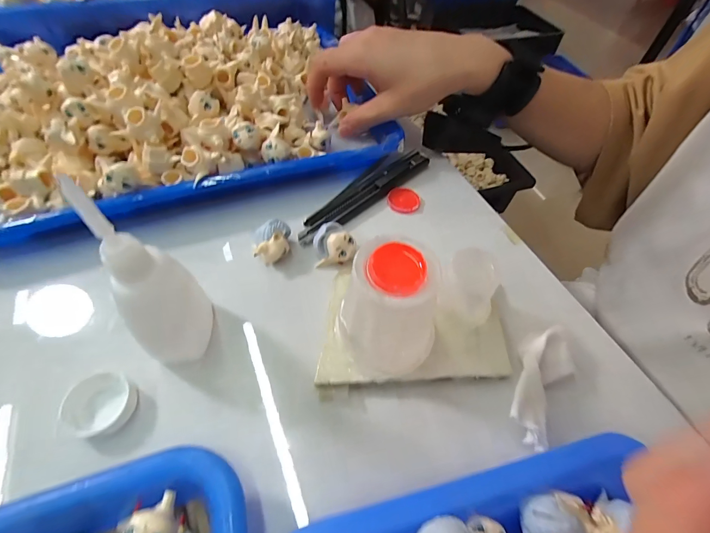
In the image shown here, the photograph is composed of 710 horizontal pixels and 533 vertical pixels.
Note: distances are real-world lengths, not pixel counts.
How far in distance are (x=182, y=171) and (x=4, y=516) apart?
0.200m

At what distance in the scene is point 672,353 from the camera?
0.225 meters

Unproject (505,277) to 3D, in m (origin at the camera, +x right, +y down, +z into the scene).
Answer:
(0.101, 0.007, 0.233)

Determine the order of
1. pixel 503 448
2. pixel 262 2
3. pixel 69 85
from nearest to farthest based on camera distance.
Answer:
1. pixel 503 448
2. pixel 69 85
3. pixel 262 2

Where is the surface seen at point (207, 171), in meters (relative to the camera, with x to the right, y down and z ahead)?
(-0.103, -0.066, 0.240)

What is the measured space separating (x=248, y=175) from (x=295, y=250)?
65mm

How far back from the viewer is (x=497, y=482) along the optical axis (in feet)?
0.476

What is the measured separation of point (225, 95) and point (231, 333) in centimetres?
19.9

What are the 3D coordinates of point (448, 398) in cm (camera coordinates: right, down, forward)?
(5.1, 7.3, 18.9)

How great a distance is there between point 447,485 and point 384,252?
0.102 metres

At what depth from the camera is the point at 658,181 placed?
0.261 m

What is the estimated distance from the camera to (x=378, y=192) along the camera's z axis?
0.894ft

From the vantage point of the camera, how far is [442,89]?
0.836 feet

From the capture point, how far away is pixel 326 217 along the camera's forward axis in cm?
25.6

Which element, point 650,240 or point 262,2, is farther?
point 262,2

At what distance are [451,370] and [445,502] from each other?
6.5cm

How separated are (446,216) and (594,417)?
0.159m

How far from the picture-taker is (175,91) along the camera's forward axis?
268mm

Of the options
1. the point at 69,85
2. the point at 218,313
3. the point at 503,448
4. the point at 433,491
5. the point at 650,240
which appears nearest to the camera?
the point at 433,491

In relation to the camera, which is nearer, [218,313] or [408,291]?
[408,291]

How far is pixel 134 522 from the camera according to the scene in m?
0.131

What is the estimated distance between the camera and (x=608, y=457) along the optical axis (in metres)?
0.151
